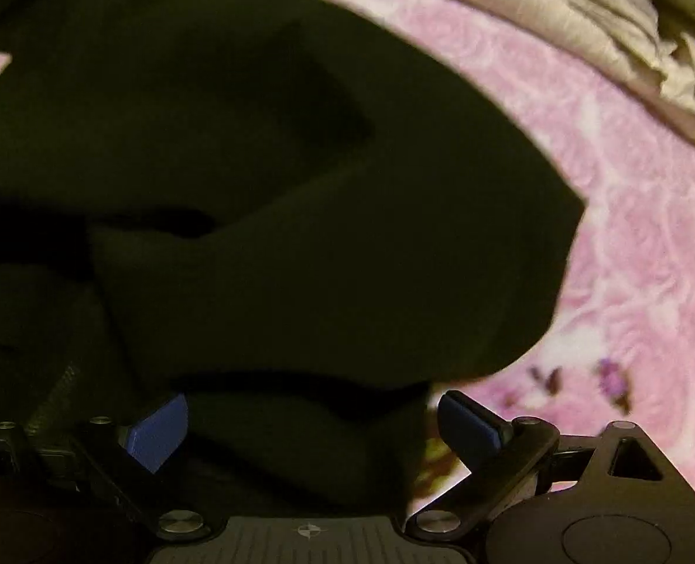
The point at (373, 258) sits 5.9 in from the camera.
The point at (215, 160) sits 6.3 in from the camera.
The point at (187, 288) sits 5.4 in from the camera.
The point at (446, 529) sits 2.1 in from the camera.
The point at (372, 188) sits 6.1 in from the camera.
